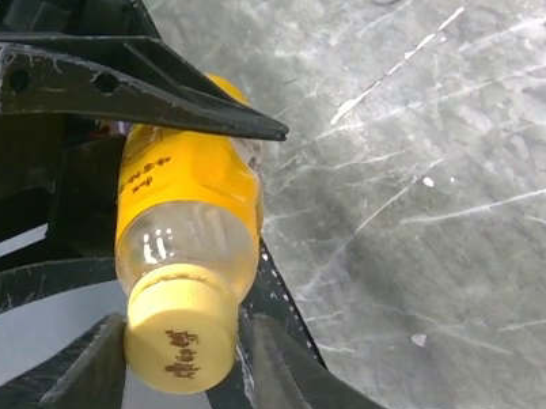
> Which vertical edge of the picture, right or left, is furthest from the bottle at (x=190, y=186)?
right
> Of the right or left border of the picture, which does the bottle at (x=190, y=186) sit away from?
right
